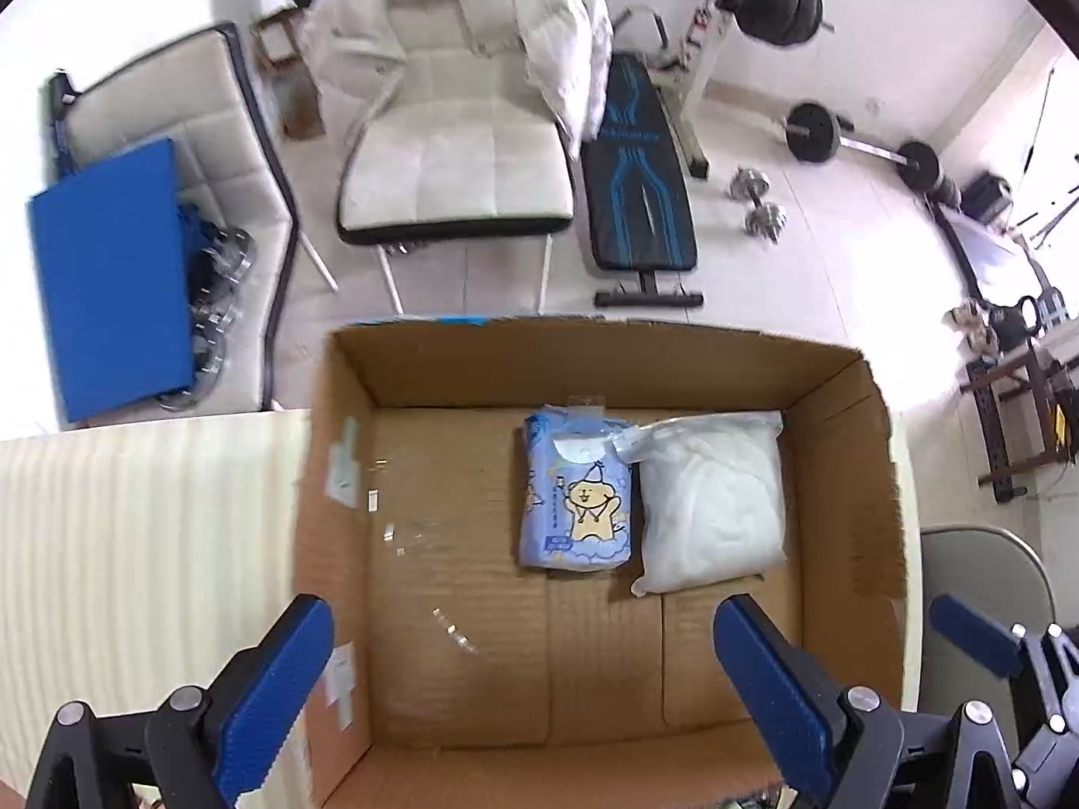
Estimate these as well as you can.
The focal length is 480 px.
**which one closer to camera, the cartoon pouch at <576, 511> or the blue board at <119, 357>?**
the cartoon pouch

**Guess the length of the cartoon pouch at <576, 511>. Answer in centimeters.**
10.1 cm

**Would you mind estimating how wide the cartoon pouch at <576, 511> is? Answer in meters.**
0.068 m

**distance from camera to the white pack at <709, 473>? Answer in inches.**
11.0 in

